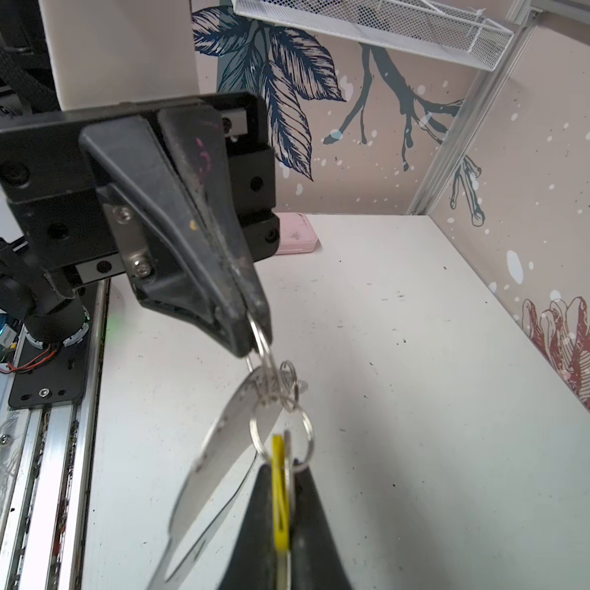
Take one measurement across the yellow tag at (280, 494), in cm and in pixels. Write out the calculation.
True span ≈ 2.8 cm
Edges: (279, 435), (282, 551)
Span in the image = √((282 - 279)² + (551 - 435)²) = 116 px
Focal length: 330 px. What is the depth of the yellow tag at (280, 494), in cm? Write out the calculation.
Depth = focal length · true span / span in the image = 330 · 2.8 / 116 = 8.0 cm
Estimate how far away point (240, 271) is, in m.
0.085
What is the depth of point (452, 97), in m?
0.704
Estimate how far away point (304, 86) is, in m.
0.614
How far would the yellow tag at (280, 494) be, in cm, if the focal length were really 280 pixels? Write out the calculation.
Depth = focal length · true span / span in the image = 280 · 2.8 / 116 = 6.8 cm
